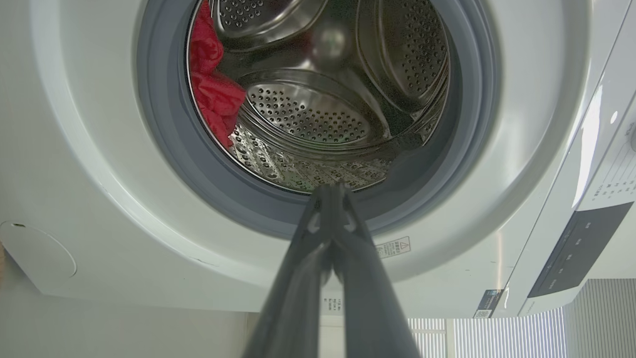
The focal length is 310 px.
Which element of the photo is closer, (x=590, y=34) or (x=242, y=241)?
(x=590, y=34)

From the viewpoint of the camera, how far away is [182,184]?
37.4 cm

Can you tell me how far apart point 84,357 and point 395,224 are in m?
0.680

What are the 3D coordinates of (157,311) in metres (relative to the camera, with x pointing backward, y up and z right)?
(-0.866, -0.363, -0.437)

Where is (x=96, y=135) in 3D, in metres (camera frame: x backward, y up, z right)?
(-0.344, 0.047, -0.239)

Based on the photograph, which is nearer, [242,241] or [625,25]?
[625,25]

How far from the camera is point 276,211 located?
407mm

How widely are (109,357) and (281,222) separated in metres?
0.604

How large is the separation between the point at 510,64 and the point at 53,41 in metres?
0.415

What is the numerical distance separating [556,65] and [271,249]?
375 mm

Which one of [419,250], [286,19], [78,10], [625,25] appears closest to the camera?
[625,25]

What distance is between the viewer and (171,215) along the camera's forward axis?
1.317 feet

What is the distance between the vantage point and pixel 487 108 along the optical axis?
0.281 meters

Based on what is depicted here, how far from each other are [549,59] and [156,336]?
102.9 centimetres

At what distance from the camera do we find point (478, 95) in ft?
0.908

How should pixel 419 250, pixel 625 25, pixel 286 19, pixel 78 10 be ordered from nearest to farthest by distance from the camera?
pixel 625 25
pixel 78 10
pixel 419 250
pixel 286 19

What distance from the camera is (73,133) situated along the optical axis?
0.330m

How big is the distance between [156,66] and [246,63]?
15.64 inches

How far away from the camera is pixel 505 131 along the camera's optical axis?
0.295 m

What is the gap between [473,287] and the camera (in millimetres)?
400

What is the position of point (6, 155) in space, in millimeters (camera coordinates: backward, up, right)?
(-350, 26, -347)

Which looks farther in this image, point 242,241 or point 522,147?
point 242,241

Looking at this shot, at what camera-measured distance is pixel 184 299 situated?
1.536 feet
